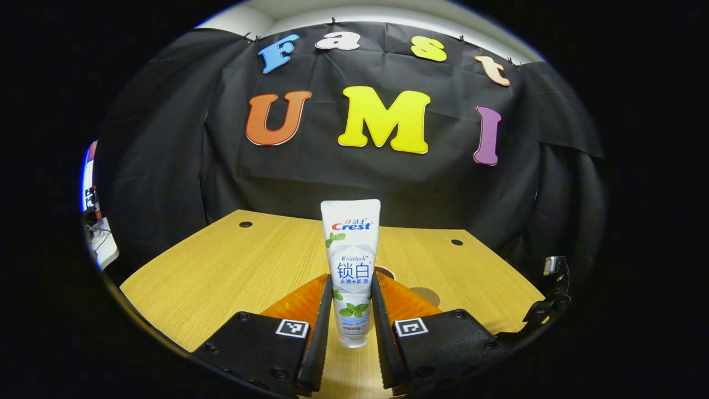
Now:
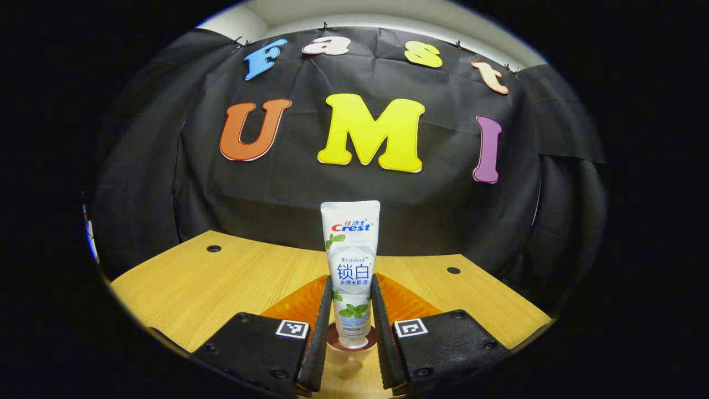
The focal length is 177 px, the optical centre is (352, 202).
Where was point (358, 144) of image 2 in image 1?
[372, 129]
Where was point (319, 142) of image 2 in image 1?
[338, 128]
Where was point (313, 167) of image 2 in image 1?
[334, 149]
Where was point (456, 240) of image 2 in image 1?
[460, 216]
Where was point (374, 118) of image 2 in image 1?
[386, 108]
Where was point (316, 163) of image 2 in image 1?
[336, 146]
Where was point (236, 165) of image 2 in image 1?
[264, 150]
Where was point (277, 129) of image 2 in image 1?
[300, 117]
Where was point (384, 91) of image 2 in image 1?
[394, 83]
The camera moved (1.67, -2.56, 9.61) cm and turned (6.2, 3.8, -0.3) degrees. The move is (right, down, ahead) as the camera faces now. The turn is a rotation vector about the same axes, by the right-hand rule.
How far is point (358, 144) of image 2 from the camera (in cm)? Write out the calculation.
Same point in image 1: (372, 129)
Lens distortion: too large to triangulate
Depth ≈ 52.2 cm
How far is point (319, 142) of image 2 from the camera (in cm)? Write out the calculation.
Same point in image 1: (338, 128)
Lens distortion: too large to triangulate
Depth ≈ 52.9 cm
